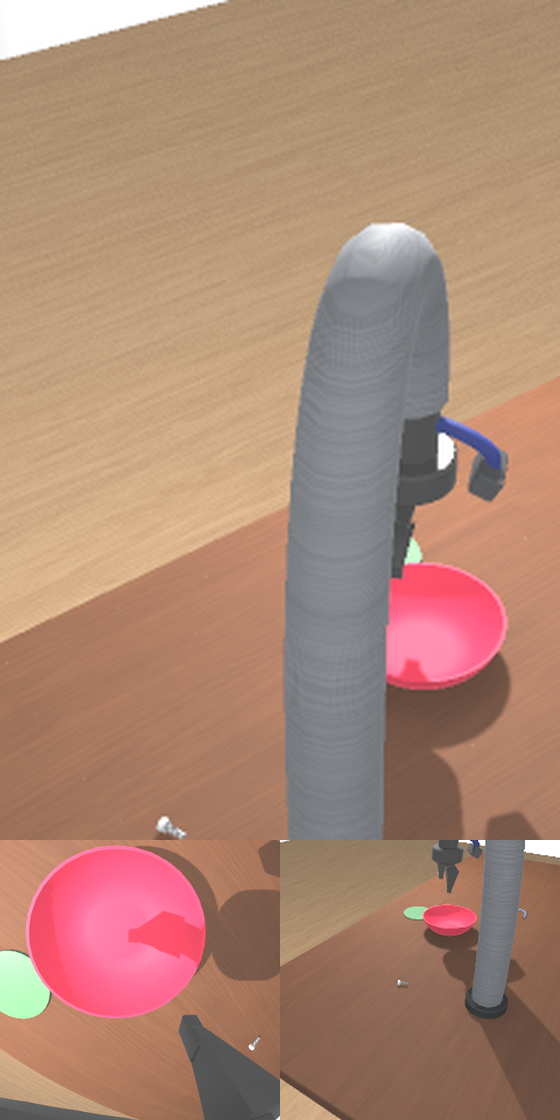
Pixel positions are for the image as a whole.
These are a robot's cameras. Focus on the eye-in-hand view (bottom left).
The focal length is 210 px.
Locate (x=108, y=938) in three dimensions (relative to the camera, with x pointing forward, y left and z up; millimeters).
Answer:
(211, 32, 44)

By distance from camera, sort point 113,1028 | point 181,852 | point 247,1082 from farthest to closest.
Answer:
point 113,1028, point 181,852, point 247,1082

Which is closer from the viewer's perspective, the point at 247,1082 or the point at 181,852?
the point at 247,1082

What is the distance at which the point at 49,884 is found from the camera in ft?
0.480

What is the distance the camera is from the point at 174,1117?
42.1cm

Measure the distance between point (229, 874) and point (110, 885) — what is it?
5.16 inches

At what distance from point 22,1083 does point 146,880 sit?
2162 mm

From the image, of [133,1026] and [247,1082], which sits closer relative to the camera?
[247,1082]

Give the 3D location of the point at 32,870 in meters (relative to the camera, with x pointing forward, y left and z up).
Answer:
(0.170, 0.105, 0.113)

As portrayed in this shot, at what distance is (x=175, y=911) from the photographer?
191 millimetres

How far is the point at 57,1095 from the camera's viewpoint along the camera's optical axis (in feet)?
5.754

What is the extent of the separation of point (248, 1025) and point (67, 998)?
0.906ft

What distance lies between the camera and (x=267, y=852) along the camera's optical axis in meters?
0.187

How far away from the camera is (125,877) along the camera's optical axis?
0.177 meters

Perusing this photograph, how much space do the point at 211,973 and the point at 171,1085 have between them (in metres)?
0.227

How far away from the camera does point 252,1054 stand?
341mm

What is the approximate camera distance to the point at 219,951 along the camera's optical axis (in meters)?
0.238
